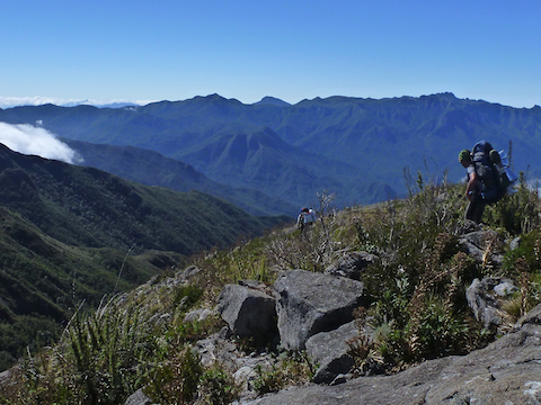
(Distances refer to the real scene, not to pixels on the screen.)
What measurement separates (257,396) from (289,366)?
501 millimetres

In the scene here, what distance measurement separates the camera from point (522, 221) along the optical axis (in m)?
7.44

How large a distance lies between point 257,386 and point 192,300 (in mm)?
4303

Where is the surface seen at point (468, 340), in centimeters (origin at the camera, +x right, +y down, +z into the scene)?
(175, 122, 399)

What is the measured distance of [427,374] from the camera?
354cm

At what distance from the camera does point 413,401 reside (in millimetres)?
3033

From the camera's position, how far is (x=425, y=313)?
4.11m

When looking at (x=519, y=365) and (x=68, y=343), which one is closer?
(x=519, y=365)

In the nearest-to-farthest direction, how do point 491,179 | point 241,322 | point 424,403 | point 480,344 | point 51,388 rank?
point 424,403, point 480,344, point 51,388, point 241,322, point 491,179

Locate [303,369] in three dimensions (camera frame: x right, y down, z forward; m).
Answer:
(0.33, 1.67, 4.40)

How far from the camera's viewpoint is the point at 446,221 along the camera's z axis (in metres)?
8.09

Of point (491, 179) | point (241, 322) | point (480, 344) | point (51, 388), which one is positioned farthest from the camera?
point (491, 179)

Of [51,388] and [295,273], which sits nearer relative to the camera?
[51,388]

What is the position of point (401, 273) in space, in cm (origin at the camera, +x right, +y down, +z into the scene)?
(153, 84, 522)

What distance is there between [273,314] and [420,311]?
2.13 meters

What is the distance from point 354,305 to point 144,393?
2.38 m

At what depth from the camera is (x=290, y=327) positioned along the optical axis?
5.07 metres

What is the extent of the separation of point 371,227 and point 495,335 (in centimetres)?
366

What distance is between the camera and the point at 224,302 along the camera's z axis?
6262 millimetres

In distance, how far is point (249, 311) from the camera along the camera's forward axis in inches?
222

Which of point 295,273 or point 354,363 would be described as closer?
point 354,363

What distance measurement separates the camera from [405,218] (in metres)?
8.12

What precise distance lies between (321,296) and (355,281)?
0.52 meters
